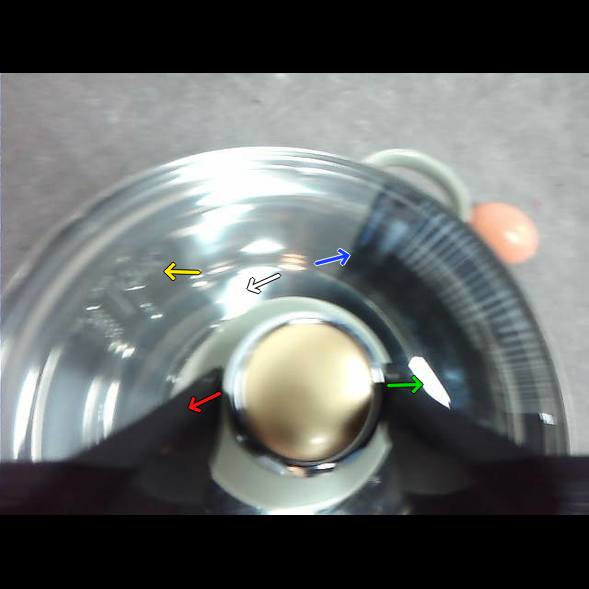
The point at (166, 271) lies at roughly 0.21 m from the camera.
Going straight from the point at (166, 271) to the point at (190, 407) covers 0.13 m.
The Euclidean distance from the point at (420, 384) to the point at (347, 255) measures 0.08 m.
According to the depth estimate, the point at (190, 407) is 0.10 m from the camera.
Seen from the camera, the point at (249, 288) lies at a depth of 0.23 m.
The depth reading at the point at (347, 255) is 0.23 m.
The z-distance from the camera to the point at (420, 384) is 0.24 m.
